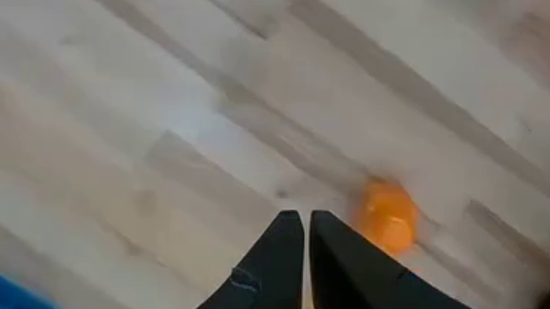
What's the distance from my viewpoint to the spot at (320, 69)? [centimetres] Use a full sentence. The distance from the camera to the spot at (320, 69) is 31 centimetres.
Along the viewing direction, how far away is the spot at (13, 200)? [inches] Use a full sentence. The distance from the camera to the spot at (13, 200) is 13 inches.
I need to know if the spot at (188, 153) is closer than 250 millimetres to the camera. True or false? False
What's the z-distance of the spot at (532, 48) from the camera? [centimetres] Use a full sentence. Measured from the camera, the spot at (532, 48) is 31 centimetres away.
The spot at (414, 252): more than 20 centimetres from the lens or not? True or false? True
